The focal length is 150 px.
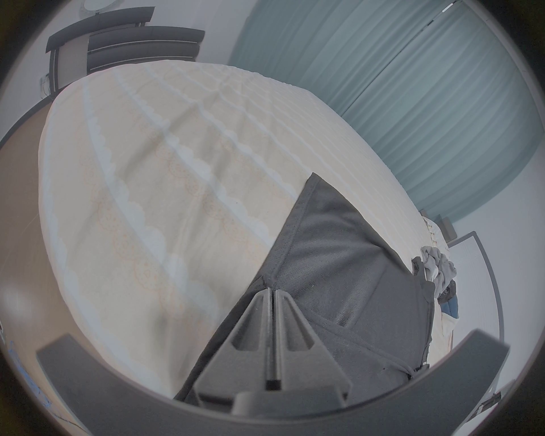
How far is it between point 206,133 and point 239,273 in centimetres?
17.3

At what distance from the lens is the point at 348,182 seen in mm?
304

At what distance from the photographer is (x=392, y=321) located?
0.163 m

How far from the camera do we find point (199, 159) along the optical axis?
0.470 ft

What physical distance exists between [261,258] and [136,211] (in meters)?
0.113

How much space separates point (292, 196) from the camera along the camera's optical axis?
0.186m

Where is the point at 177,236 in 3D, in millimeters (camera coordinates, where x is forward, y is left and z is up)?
(102, 74, -14)

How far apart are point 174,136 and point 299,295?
21.4 centimetres

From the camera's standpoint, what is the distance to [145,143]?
0.116 meters

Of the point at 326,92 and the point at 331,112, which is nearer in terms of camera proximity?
the point at 331,112

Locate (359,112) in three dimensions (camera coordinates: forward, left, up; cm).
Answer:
(106.7, -82.3, 99.4)

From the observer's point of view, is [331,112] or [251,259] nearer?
[251,259]

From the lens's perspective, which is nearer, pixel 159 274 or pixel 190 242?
pixel 159 274

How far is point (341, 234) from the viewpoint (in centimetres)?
18.9

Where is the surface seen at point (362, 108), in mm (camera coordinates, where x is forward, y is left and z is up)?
(1027, -843, 1025)

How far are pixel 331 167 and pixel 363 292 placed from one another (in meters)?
0.247

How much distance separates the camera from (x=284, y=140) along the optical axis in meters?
0.249

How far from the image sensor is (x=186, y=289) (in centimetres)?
8.9

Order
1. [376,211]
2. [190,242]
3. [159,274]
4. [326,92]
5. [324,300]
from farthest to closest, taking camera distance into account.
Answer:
1. [326,92]
2. [376,211]
3. [324,300]
4. [190,242]
5. [159,274]

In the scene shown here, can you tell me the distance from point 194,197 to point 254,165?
89 millimetres

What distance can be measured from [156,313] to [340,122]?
3.379 ft

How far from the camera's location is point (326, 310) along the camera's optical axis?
0.124 meters

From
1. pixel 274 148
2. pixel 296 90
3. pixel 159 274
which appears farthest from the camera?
pixel 296 90
